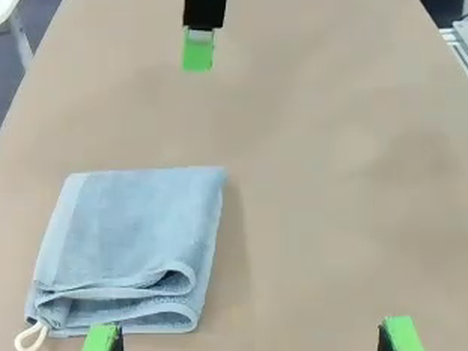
sensor-to-towel near [127, 250] distance (inches)	18.8
the towel near [127, 250]_width (inches)	6.2
